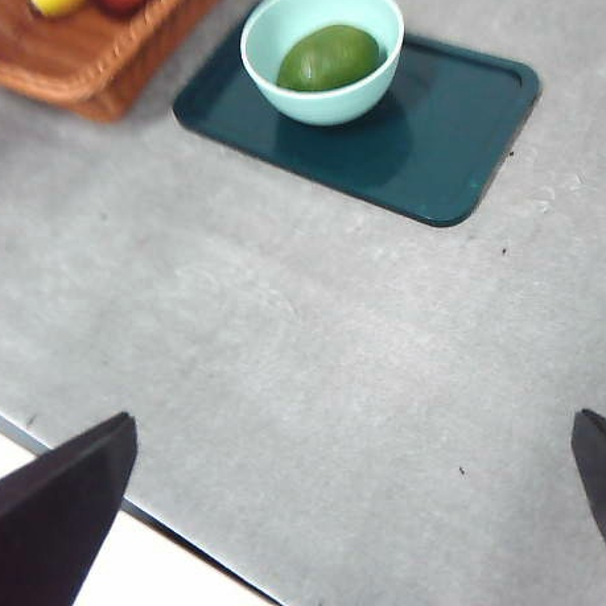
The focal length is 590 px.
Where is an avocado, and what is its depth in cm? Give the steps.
Location: (326, 57)
Endpoints: (278, 75), (377, 42)
Span in pixels = sqrt((377 - 278)**2 + (75 - 42)**2) = 104 px
Actual span ~ 7.7 cm
Depth = focal length * actual span / span in pixels = 590 * 7.7 / 104 = 43.7 cm
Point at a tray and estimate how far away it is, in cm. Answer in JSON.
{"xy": [449, 130], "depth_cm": 45.4}
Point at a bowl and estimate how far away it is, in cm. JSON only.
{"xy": [268, 32], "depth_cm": 45.2}
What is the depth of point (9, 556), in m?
0.085
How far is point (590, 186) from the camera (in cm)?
42.0
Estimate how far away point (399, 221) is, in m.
0.425
